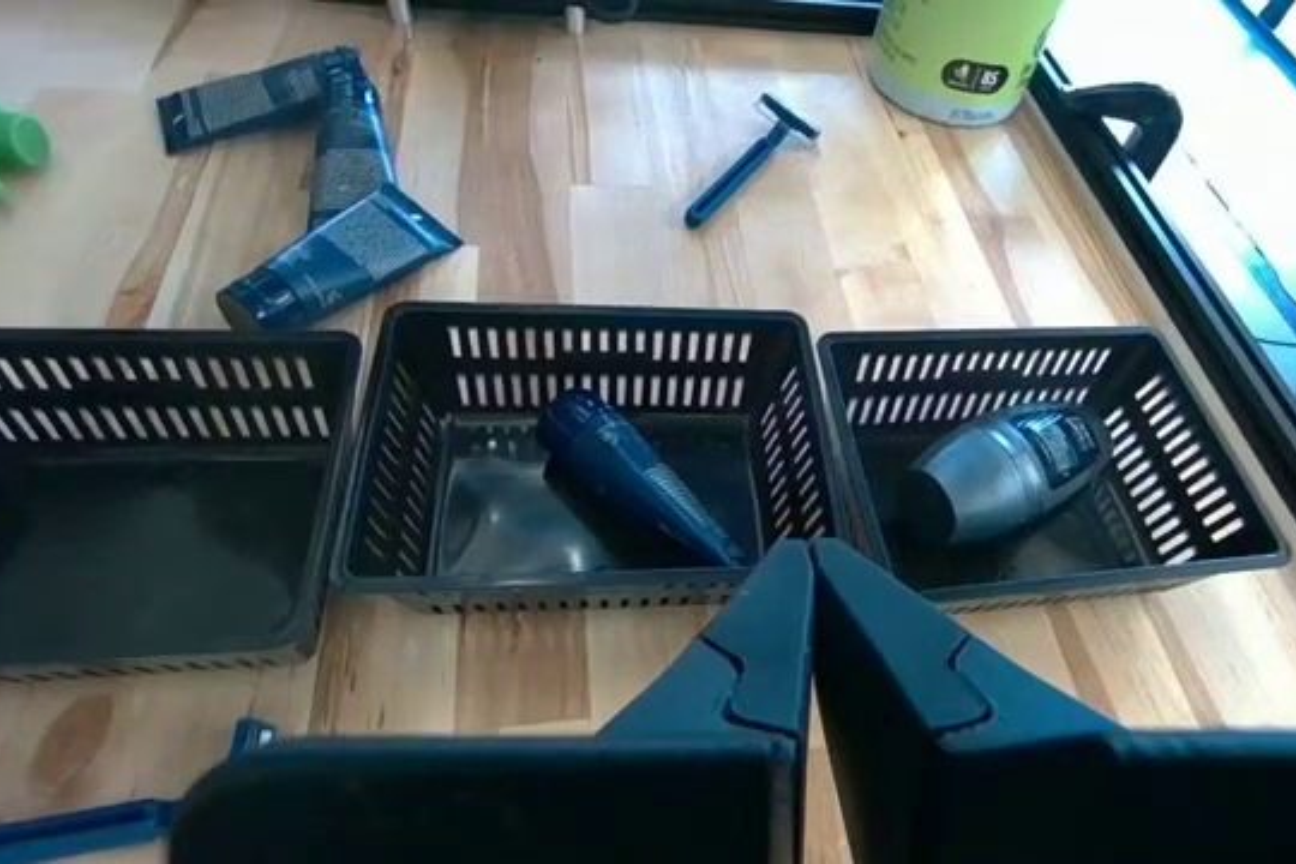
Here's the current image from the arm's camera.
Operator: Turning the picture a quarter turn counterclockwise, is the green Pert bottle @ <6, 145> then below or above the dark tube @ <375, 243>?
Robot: below
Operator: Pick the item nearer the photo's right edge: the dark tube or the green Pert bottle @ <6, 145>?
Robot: the dark tube
